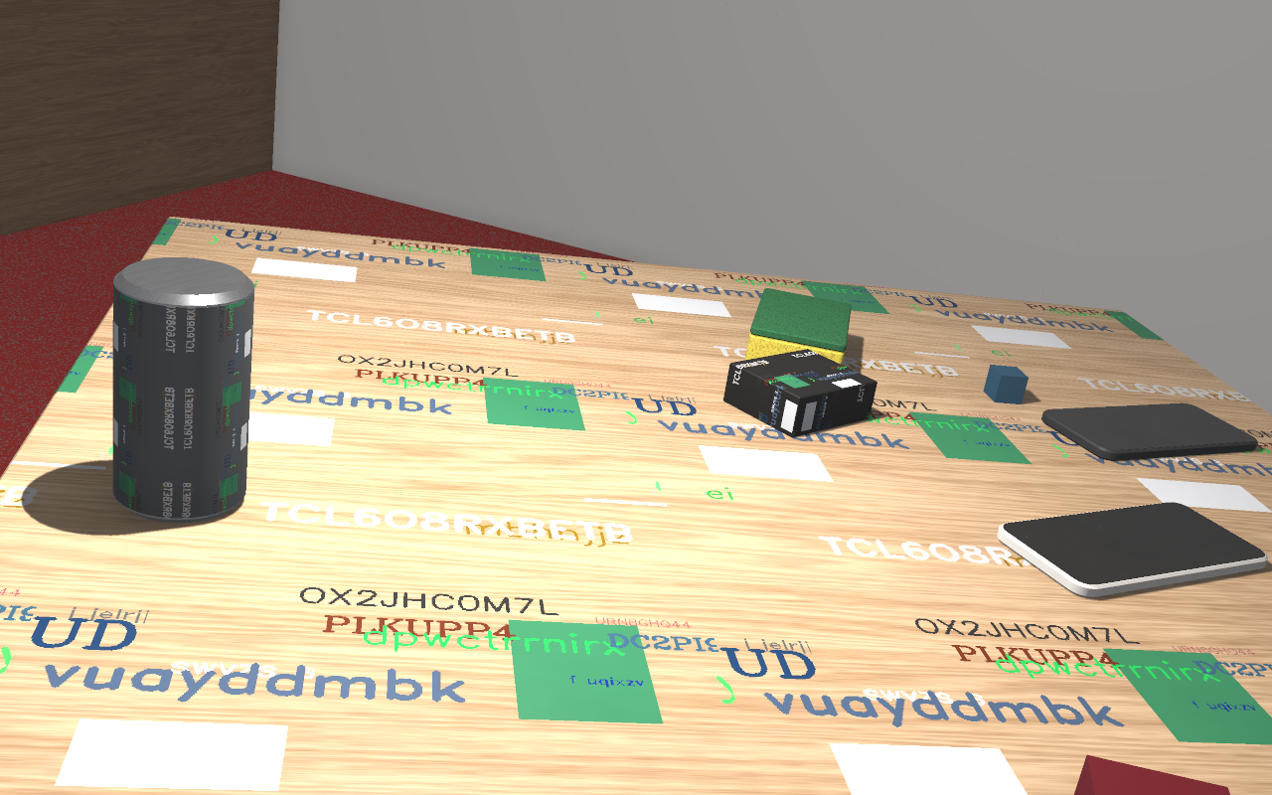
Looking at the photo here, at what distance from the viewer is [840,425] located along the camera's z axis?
3.077 ft

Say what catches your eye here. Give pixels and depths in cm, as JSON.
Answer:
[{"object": "box", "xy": [799, 392], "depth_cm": 90.5}, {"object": "sponge", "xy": [798, 326], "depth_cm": 101.9}]

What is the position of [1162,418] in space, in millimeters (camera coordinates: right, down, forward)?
(398, 16, 1026)

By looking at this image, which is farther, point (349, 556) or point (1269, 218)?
point (1269, 218)

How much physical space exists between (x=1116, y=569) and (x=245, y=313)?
0.50m

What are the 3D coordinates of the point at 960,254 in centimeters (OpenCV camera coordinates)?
(93.3, -41.0, 389.7)

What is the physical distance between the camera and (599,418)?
889 millimetres

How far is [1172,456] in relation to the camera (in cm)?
97.6

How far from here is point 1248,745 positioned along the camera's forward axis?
63.7cm

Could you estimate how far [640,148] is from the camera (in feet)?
13.66

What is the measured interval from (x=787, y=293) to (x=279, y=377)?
1.382 ft

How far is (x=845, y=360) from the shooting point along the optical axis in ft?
3.52

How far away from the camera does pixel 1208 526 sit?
0.85m

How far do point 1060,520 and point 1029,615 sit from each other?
0.393ft

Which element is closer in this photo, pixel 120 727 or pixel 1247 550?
pixel 120 727

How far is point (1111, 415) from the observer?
1015mm

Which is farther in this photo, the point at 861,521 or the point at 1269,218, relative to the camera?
the point at 1269,218

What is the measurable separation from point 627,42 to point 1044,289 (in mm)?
1429
